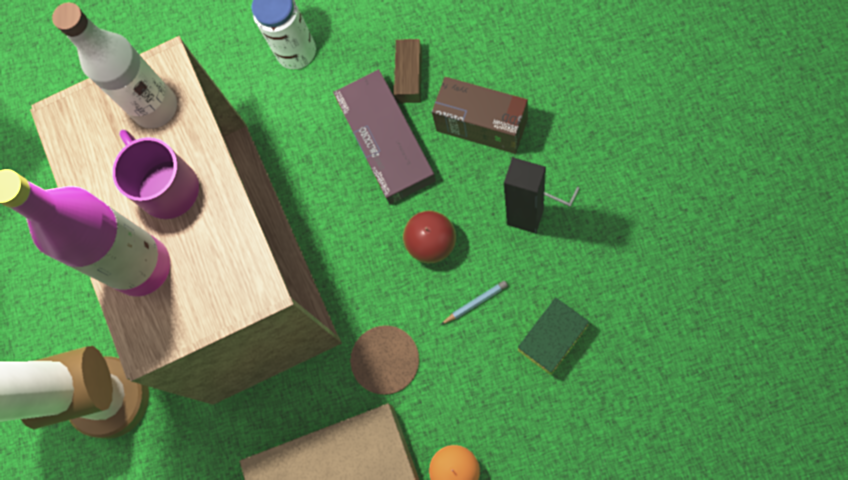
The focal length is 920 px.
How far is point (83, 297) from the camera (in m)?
1.423
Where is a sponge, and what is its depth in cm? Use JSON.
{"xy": [553, 336], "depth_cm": 129.8}
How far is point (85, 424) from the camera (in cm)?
133.3
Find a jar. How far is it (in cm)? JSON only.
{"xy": [285, 32], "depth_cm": 136.9}
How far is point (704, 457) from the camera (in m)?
1.263
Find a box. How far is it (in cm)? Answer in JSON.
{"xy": [384, 136], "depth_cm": 140.0}
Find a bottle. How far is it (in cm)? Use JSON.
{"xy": [117, 69], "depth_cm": 102.1}
